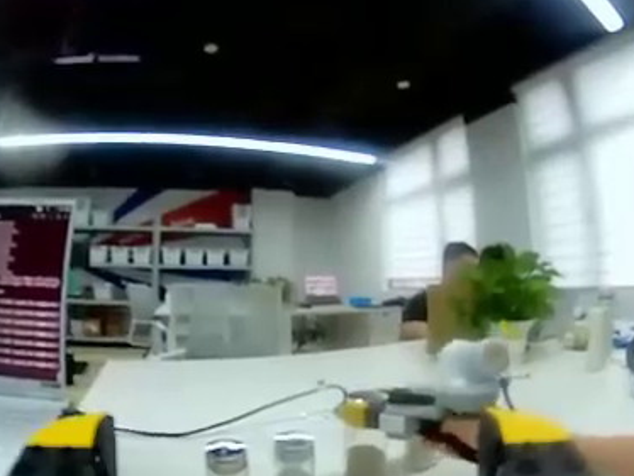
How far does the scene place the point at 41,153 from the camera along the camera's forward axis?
12.404ft

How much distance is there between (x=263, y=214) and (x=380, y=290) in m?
2.23

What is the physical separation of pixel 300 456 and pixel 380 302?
4.43m

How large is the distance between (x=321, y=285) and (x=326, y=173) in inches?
99.00

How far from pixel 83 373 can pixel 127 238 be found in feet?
7.83

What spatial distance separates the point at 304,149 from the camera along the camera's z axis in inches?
161.41

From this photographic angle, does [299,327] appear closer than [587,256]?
No

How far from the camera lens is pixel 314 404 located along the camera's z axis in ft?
2.27

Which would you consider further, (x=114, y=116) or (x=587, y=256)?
(x=114, y=116)

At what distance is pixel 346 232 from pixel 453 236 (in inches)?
95.98

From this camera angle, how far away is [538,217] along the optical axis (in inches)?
97.49

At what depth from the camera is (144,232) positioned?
16.032ft

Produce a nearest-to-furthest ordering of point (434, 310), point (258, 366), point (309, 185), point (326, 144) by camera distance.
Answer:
point (258, 366), point (434, 310), point (326, 144), point (309, 185)

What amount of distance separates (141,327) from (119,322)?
198.4 cm

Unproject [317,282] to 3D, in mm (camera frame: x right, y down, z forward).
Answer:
(10, 462, 3702)

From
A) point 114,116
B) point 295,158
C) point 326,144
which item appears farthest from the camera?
point 295,158

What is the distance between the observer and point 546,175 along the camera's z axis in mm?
2382

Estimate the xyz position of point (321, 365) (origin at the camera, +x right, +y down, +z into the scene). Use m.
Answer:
(0.016, 0.396, 1.055)

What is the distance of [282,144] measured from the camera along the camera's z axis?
3.97 meters

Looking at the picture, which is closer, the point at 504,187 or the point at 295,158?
the point at 504,187

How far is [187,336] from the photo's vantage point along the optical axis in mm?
1604

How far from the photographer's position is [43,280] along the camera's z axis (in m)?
0.32

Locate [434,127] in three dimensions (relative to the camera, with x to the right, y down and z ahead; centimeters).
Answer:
(133.9, -125.8, 372.6)
